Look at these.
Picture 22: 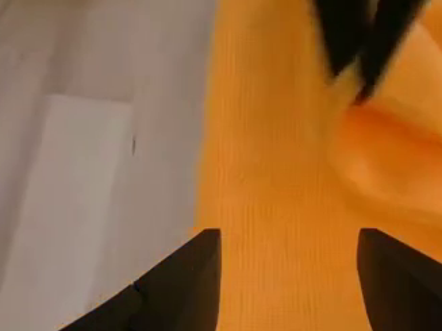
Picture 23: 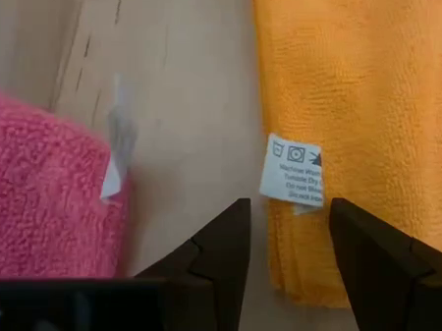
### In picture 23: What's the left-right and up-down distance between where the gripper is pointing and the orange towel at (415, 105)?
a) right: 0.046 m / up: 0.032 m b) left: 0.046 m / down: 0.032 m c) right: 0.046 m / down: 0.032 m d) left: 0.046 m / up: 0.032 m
a) right: 0.046 m / up: 0.032 m

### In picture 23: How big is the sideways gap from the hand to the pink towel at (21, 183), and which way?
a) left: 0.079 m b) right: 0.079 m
a) left: 0.079 m

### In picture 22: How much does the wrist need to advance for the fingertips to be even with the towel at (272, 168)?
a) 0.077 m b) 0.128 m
a) 0.077 m

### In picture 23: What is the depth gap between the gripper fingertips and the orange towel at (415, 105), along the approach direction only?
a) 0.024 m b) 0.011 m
a) 0.024 m

